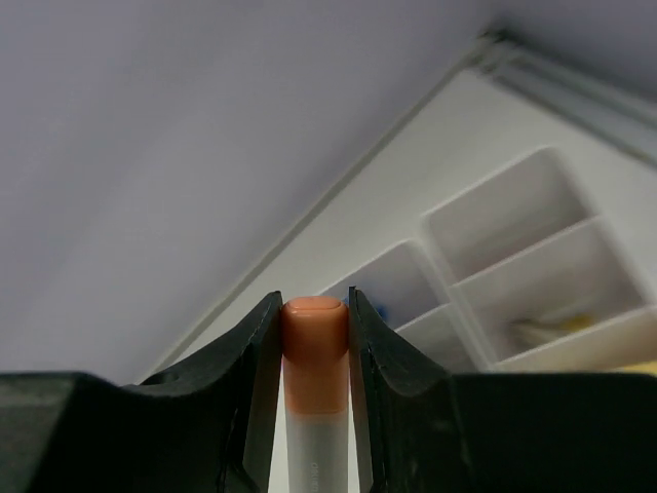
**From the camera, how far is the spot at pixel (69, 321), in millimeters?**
583mm.

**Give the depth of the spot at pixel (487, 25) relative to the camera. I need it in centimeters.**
About 51.8cm from the camera.

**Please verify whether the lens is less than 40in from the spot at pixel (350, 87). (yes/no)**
yes

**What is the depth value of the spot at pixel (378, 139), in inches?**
The camera is 22.4in from the spot at pixel (378, 139).

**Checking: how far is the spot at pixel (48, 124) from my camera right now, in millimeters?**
About 416mm.

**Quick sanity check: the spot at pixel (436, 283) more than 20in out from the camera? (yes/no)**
no

